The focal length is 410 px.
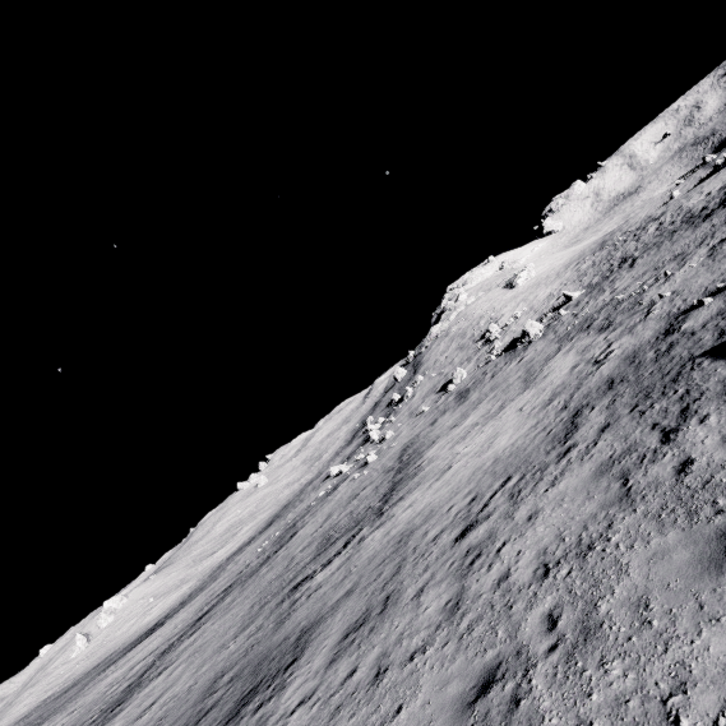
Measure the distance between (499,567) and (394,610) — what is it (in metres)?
3.21

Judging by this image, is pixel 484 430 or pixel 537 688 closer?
pixel 537 688

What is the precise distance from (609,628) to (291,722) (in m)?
7.41

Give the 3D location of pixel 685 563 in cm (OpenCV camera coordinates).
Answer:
(455, 283, 591)

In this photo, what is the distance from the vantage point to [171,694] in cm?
1721

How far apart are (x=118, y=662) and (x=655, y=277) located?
5112cm

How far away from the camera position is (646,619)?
555 cm

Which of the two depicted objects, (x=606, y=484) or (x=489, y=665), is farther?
(x=606, y=484)

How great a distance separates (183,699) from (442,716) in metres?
14.3

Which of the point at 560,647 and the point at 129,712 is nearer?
the point at 560,647

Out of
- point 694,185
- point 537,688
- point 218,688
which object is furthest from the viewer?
point 694,185

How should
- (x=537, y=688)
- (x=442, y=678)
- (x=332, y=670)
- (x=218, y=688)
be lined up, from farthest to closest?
(x=218, y=688) > (x=332, y=670) > (x=442, y=678) > (x=537, y=688)

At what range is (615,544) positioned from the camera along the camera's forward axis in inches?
284

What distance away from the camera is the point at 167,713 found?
15.4 m

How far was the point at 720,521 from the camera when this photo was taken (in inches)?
242

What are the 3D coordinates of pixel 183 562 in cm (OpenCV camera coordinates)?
(-3438, 3801, 7780)

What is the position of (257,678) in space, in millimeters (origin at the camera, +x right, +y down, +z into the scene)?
(-3277, 9722, 12682)

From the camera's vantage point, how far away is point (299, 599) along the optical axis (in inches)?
666

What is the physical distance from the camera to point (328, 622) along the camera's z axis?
1277 centimetres

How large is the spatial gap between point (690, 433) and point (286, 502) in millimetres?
73899

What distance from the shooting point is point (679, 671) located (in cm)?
470

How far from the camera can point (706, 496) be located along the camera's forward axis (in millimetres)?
6777

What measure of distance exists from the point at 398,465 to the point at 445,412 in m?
8.40
